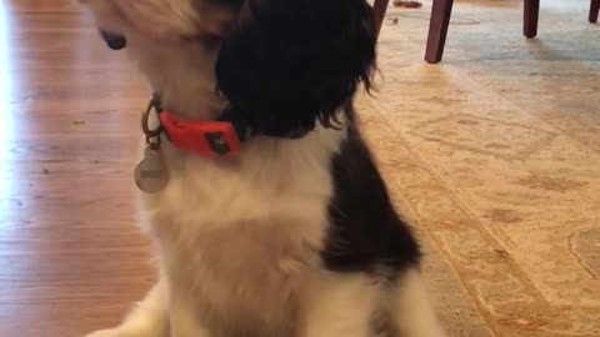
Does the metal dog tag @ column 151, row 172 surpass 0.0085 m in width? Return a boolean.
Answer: true
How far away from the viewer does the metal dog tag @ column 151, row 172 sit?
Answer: 93.7 cm
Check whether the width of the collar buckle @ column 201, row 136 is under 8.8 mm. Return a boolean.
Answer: false
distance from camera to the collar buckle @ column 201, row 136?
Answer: 90.9 cm
